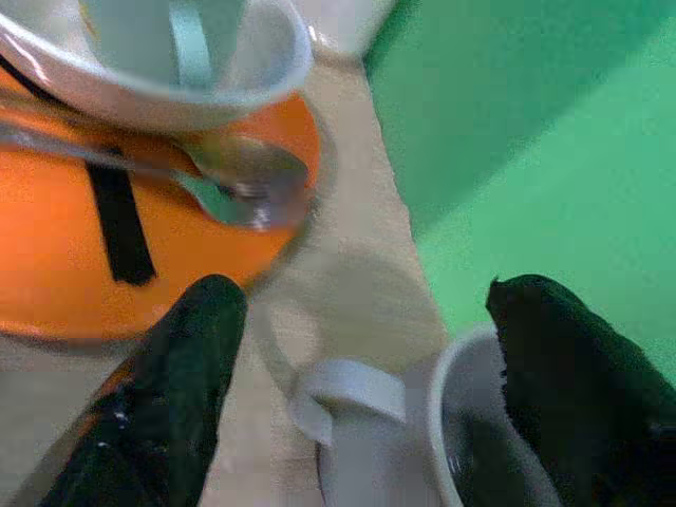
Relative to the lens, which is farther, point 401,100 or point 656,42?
point 401,100

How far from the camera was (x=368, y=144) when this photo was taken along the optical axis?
13.54 inches

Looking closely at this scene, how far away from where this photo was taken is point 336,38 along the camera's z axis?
345 millimetres

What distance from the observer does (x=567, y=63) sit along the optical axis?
0.210 meters

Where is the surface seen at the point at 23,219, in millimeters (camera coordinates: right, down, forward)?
(-129, -12, 175)

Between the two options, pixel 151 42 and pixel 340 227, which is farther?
pixel 340 227

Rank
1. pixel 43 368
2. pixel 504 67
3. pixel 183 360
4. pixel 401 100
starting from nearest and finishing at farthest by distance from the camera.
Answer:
pixel 183 360
pixel 43 368
pixel 504 67
pixel 401 100

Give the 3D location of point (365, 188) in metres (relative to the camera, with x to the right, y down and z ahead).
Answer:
(0.021, -0.044, 0.316)

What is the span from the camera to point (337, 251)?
269 millimetres

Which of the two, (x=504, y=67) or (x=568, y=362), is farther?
(x=504, y=67)

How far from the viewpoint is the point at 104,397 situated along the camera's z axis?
61 millimetres

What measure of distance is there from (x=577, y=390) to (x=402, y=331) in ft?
0.648

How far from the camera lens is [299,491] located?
0.604 feet

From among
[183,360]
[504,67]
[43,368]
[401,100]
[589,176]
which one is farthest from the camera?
[401,100]

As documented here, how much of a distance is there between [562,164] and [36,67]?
9.14 inches

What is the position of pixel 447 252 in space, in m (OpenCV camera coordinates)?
(0.067, 0.002, 0.264)

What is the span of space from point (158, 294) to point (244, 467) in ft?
0.267

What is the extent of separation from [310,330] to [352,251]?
0.067 metres

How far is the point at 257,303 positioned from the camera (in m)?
0.220

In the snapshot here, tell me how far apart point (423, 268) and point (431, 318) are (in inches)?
1.33

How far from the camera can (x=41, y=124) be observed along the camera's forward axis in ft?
0.651

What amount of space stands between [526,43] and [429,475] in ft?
0.723

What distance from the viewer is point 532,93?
0.225m
